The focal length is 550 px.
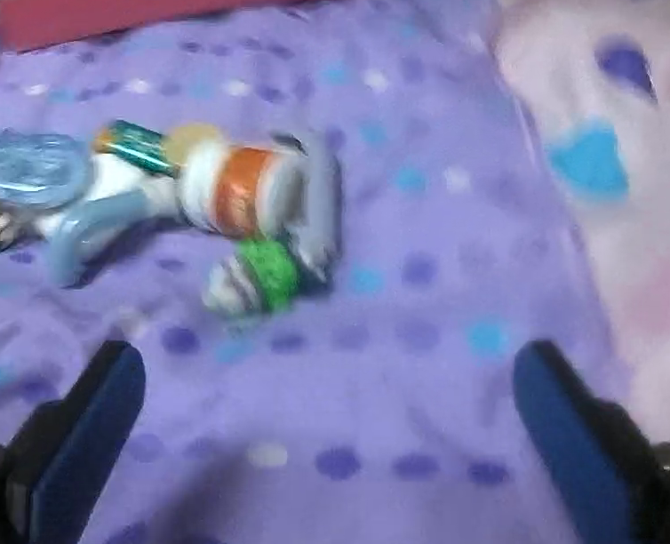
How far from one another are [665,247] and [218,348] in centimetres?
15.4

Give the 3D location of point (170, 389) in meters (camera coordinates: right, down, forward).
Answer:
(-0.049, 0.036, 0.157)

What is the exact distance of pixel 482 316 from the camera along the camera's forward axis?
154 mm

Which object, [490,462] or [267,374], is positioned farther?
[267,374]

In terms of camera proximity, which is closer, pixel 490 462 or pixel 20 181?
pixel 490 462

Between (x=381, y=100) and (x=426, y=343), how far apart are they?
13.5cm

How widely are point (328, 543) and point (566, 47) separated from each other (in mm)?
254

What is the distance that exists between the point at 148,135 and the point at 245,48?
0.286ft

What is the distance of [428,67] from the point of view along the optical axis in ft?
0.815

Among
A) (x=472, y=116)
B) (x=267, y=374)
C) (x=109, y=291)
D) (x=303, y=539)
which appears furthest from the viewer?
(x=472, y=116)

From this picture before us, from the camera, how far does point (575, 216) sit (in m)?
0.180

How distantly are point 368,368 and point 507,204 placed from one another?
0.250ft

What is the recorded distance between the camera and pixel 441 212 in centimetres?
18.8

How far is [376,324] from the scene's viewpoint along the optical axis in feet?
0.542

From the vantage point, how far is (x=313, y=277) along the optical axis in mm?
185

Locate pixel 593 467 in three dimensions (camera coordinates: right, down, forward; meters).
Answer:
(0.041, 0.032, 0.077)

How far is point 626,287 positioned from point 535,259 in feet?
0.101

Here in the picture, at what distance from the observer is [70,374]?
15.3 cm

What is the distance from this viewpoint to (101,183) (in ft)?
0.711

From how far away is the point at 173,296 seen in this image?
187 mm

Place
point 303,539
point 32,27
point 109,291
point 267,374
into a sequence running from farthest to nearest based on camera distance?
point 32,27
point 109,291
point 267,374
point 303,539

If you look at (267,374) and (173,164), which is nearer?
(267,374)

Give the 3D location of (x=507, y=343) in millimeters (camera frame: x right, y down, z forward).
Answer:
(47, 20, 145)
